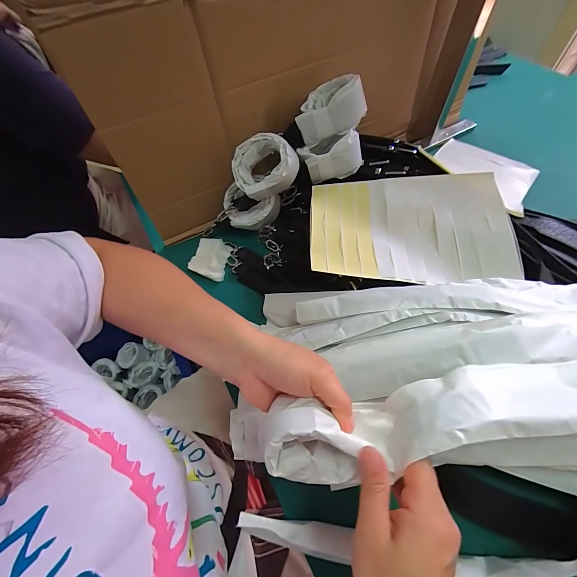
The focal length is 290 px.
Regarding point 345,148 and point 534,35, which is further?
point 534,35

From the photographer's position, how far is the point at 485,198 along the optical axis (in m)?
0.419

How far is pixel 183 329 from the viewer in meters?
0.278

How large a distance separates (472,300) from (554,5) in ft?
5.467

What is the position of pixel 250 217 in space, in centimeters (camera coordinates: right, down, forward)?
(-6.4, -12.0, 49.6)

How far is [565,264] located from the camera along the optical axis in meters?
0.416

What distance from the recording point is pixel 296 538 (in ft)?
0.915

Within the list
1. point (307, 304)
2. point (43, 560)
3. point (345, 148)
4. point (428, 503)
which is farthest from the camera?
point (345, 148)

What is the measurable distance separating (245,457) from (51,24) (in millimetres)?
500

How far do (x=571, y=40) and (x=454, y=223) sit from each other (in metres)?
1.745

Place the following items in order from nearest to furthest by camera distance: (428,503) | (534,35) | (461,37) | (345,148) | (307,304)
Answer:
(428,503) < (307,304) < (345,148) < (461,37) < (534,35)

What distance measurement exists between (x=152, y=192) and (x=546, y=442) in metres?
0.580

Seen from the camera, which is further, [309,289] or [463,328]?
[309,289]

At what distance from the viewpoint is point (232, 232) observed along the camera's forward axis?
528 mm

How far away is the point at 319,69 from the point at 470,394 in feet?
1.602

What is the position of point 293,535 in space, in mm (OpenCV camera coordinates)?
(5, 238, 281)

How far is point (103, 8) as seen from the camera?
30.5 cm

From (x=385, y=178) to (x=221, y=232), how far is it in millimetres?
294

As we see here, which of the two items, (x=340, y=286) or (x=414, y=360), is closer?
(x=414, y=360)

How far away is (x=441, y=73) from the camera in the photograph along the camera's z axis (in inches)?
22.23

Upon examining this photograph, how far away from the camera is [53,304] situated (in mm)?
227

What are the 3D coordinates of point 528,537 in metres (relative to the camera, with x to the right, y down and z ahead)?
(0.243, 0.253, 0.296)

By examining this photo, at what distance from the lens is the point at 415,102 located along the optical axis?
2.070ft
